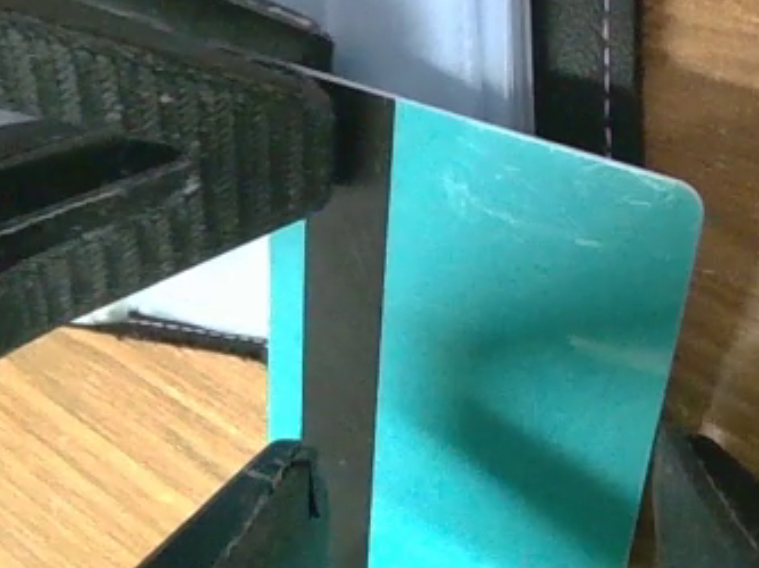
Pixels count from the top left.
[request] Where does the teal credit card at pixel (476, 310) lie vertically with respect to the gripper's line of approach, according to the wrist camera?
[reply] up by 0.6 inches
[request] In gripper-forward terms, how far away is the teal credit card from the tips?
[reply] around 0.4 inches
